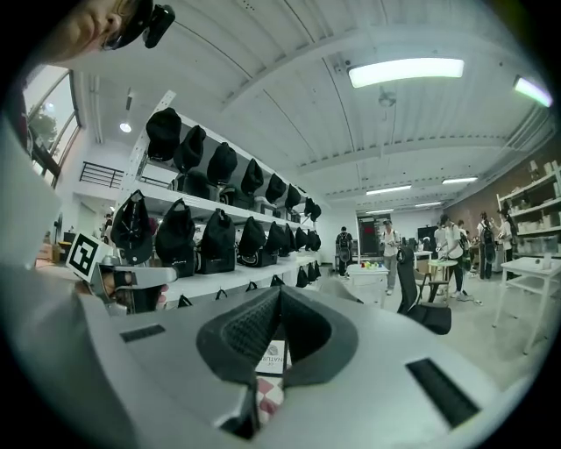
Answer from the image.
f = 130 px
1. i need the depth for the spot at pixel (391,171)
99.5 inches
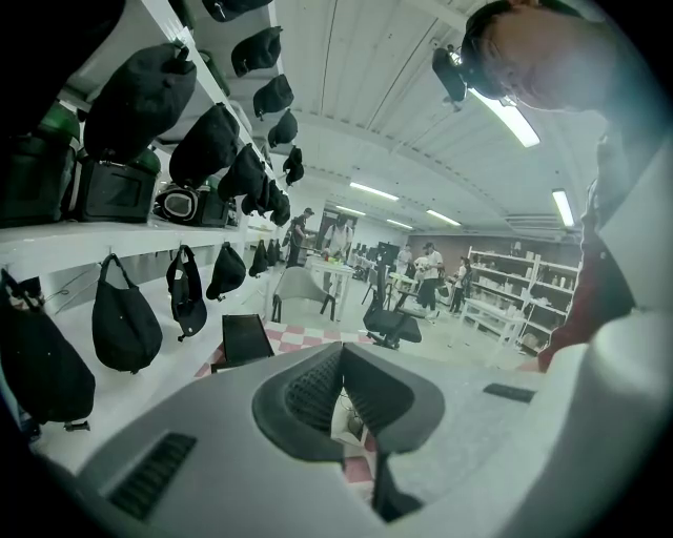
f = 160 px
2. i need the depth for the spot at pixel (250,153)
19.2 inches
